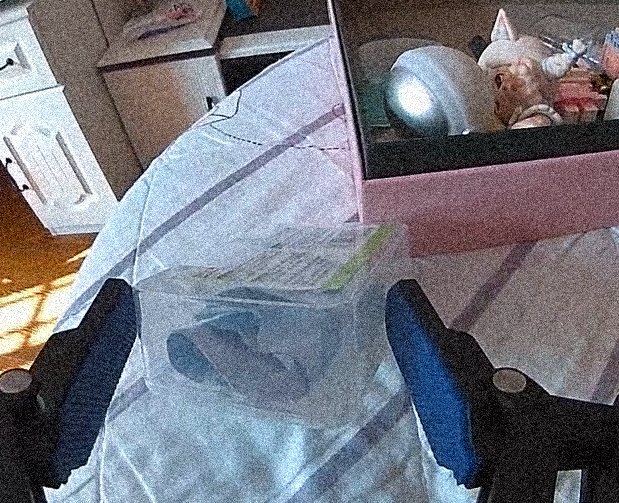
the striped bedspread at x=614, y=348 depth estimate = 151 mm.
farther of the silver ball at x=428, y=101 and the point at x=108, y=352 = The silver ball at x=428, y=101.
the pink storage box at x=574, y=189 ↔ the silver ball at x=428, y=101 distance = 70 mm.
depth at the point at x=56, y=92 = 853 mm.
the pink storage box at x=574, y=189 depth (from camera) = 167 mm.
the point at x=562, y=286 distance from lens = 172 mm.
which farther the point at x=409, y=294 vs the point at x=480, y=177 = The point at x=480, y=177.
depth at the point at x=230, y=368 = 120 mm.
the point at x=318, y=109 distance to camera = 262 mm.
